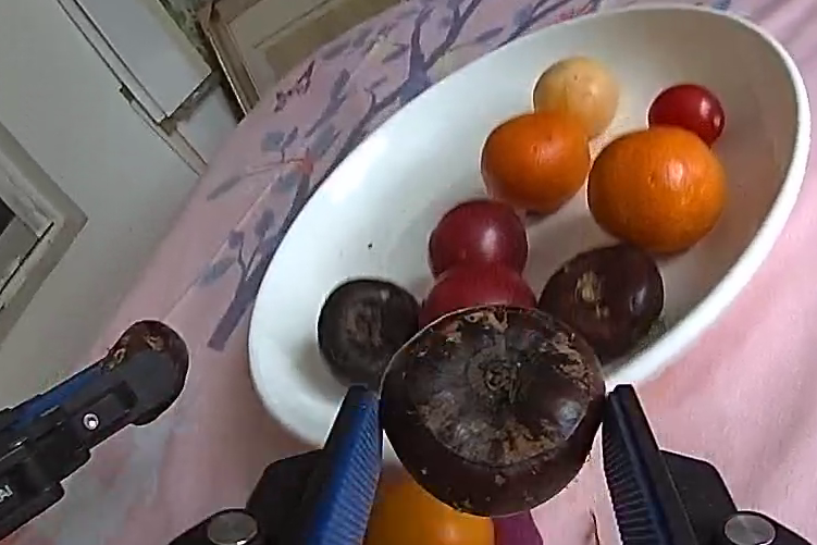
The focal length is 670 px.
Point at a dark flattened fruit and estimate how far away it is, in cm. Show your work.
Location: (496, 408)
Edge pixels: (404, 466), (589, 347)
Apparent size = sqrt((589 - 404)**2 + (466 - 347)**2) = 220 px
Physical size ~ 4.0 cm
Depth = focal length * physical size / apparent size = 670 * 4.0 / 220 = 12.2 cm
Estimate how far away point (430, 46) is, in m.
0.534
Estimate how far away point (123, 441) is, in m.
0.357
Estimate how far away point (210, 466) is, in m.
0.298
